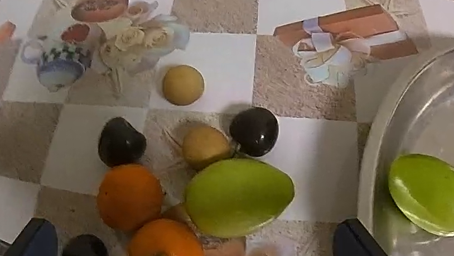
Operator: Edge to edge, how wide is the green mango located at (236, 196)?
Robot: roughly 5.0 centimeters
